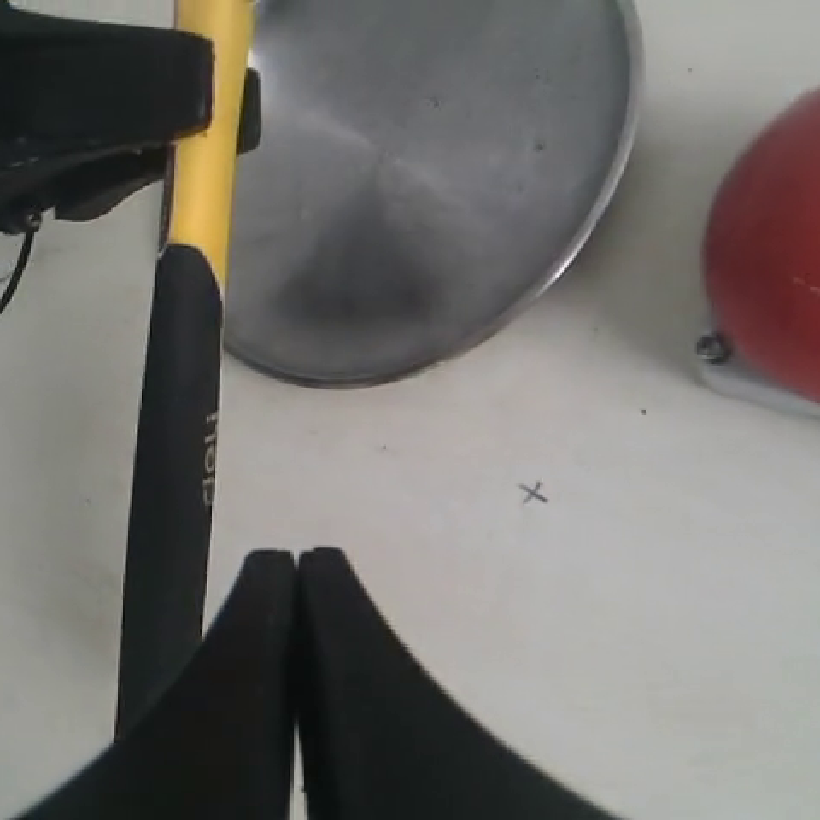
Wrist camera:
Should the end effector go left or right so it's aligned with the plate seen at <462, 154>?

right

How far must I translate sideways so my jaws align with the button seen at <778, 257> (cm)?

right by 11.4 centimeters

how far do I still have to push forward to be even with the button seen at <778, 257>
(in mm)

about 93 millimeters

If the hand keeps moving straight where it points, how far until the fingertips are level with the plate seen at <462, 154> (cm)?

about 22.4 centimeters

